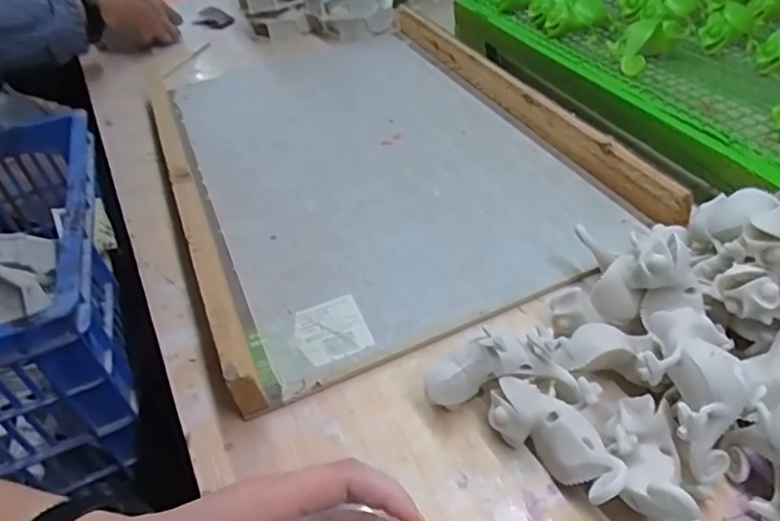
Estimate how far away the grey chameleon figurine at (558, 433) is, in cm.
34.2
